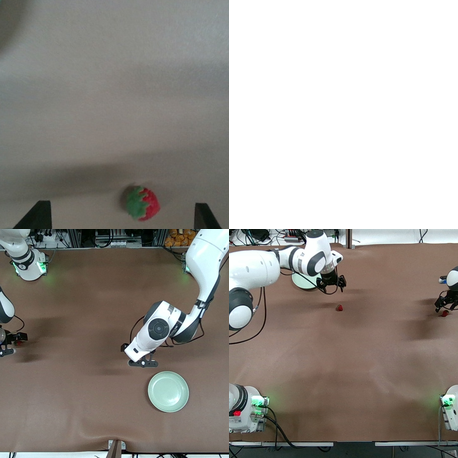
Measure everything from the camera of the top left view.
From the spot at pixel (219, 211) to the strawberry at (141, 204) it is 10 centimeters.
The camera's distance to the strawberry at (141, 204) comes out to 23 centimeters.
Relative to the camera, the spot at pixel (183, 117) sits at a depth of 23 centimeters.
